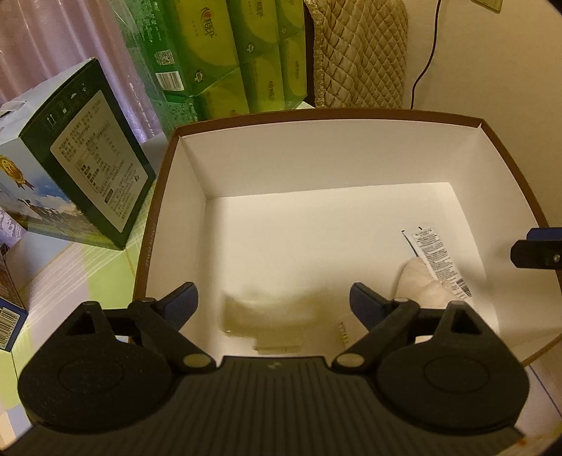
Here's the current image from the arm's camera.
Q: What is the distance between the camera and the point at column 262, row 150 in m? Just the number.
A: 0.259
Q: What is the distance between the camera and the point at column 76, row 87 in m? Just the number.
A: 0.172
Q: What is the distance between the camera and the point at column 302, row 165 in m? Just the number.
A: 0.281
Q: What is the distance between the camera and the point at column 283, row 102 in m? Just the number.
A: 0.376
